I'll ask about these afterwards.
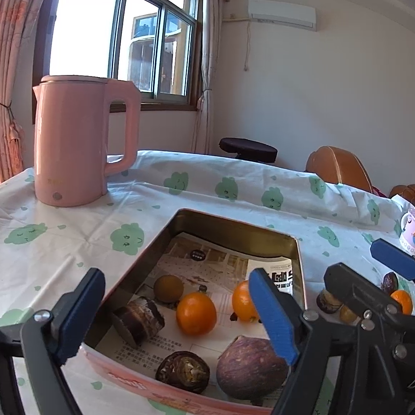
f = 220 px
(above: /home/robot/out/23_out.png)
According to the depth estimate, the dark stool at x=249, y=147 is 193.9 centimetres from the camera.
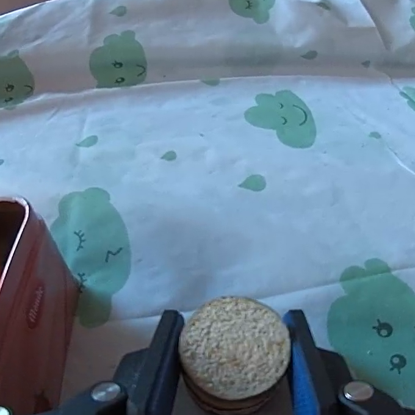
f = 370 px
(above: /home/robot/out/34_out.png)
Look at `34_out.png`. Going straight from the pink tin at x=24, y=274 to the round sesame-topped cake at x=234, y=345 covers 6.8 centimetres.
